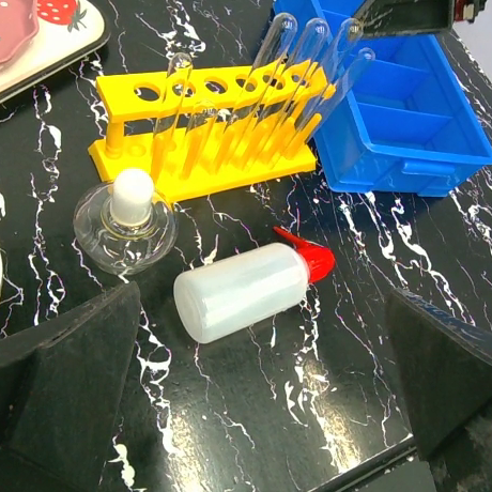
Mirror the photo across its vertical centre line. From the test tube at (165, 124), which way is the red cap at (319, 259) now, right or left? left
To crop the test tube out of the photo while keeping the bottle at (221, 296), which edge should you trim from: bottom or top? top
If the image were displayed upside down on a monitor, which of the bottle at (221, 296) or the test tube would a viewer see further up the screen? the bottle
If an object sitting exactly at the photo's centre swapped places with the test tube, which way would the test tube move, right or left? right
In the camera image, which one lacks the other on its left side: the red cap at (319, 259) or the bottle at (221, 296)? the bottle
